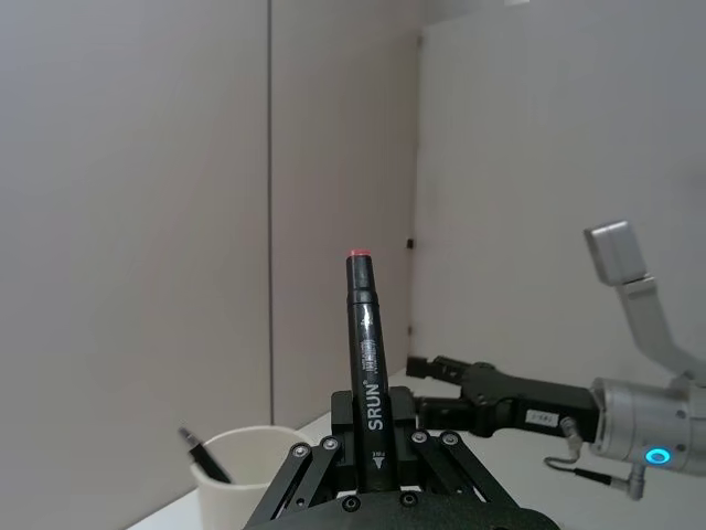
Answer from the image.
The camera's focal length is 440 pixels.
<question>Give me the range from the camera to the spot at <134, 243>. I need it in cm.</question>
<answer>39.2 cm</answer>
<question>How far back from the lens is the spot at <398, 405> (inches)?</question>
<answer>6.0 in</answer>
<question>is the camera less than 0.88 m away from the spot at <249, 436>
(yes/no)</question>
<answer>yes</answer>
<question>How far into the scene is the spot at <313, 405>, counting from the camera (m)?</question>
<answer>0.633 m</answer>
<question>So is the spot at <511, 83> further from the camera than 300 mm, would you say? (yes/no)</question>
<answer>yes</answer>
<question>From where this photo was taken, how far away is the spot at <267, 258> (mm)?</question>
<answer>542 mm</answer>
